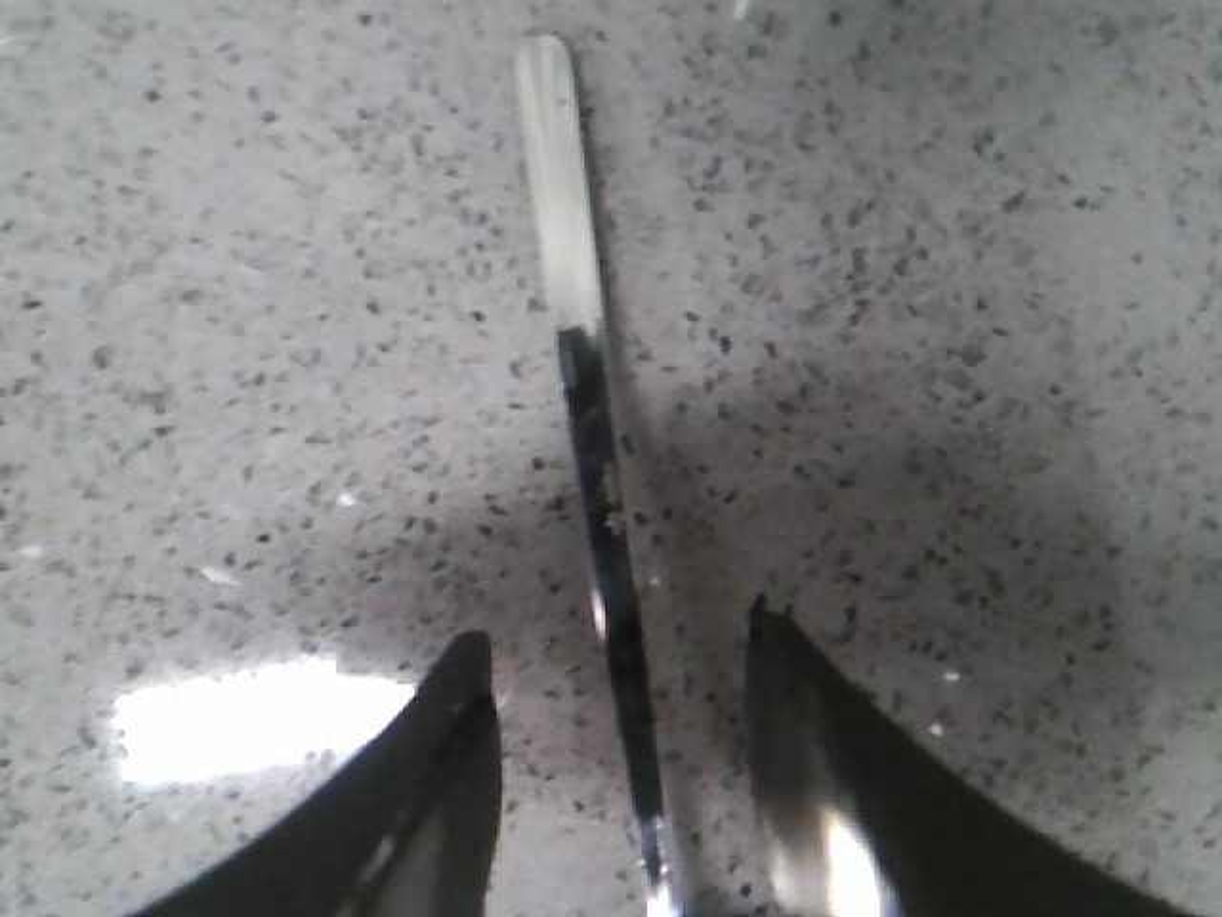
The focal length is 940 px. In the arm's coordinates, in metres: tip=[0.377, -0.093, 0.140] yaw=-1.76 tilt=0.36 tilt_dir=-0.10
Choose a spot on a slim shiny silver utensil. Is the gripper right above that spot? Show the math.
Slim shiny silver utensil: at (545, 67)
Spot straight below the gripper: (633, 642)
Gap right in the image ≈ -0.012 m
Gap up in the image ≈ 0.088 m
Image right, in the arm's axes = (cos(yaw), sin(yaw)) = (cos(-1.76), sin(-1.76)) = (-0.188, -0.982)
Image up, in the arm's axes = (-sin(yaw), cos(yaw)) = (0.982, -0.188)
Move = gap right × image right + gap up × image up = -0.012 × (-0.188, -0.982) + 0.088 × (0.982, -0.188) = (0.089, -0.005) m
New position = tip + move = (0.377, -0.093) + (0.089, -0.005) = (0.466, -0.098) m
Length of the move = √(0.089² + (-0.005)²) = 0.089 m
Lined up (within 0.02 m)? 0.089 ≥ 0.02, so no
